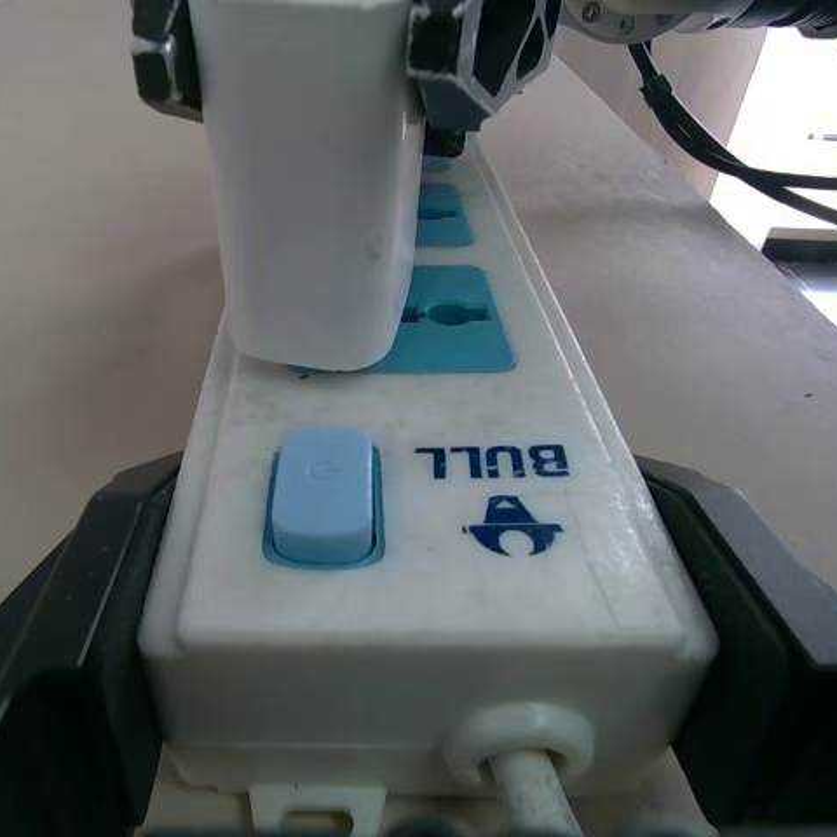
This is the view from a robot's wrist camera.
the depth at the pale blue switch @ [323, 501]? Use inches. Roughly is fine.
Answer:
The depth is 3in.
